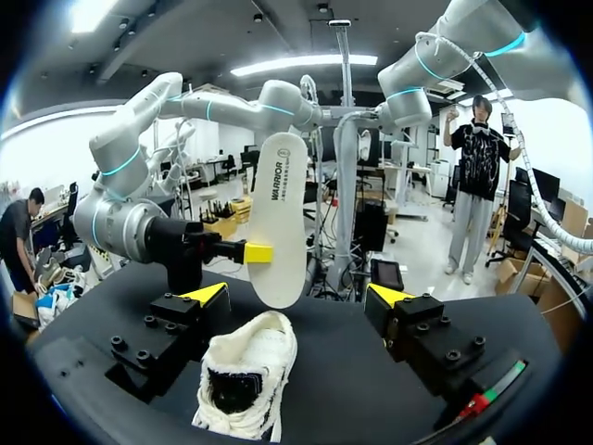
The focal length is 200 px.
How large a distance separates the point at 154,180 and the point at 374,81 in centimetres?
450.3

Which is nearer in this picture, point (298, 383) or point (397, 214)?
point (298, 383)

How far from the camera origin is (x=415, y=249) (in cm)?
199.8

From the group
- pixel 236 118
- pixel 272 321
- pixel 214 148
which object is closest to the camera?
pixel 272 321

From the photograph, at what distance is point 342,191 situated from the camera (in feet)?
3.183

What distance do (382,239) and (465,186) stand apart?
938mm

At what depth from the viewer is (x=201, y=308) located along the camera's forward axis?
74mm

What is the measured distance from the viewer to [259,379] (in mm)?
112

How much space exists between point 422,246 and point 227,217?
97.43 inches

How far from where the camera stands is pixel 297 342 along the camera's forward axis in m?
0.262

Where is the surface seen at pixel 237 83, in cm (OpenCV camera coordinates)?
(-157.6, -347.3, 405.5)

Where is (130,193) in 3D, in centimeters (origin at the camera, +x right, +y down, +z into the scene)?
(-28.7, -4.1, 24.1)

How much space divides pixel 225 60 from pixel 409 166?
4.539 meters

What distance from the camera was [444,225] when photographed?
256.5cm

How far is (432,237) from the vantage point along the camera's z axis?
87.59 inches

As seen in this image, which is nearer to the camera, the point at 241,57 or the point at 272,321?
the point at 272,321

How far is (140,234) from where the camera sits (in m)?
0.214
